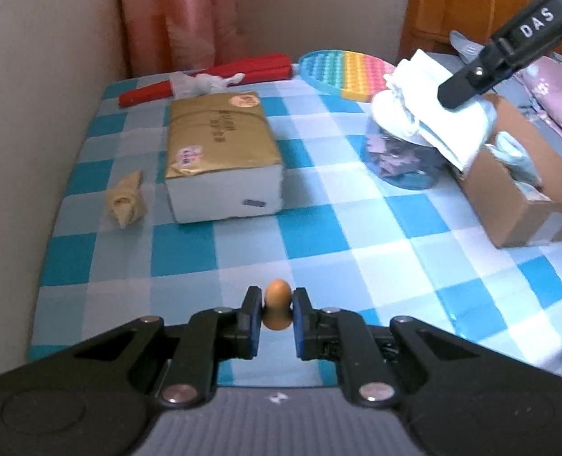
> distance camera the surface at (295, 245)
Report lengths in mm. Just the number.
282
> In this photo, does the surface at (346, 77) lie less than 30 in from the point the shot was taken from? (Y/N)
Y
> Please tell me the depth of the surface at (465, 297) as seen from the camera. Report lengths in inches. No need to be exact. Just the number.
10
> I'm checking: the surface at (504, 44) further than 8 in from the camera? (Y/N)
N
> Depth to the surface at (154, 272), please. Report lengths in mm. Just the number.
254
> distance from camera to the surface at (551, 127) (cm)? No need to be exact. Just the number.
74
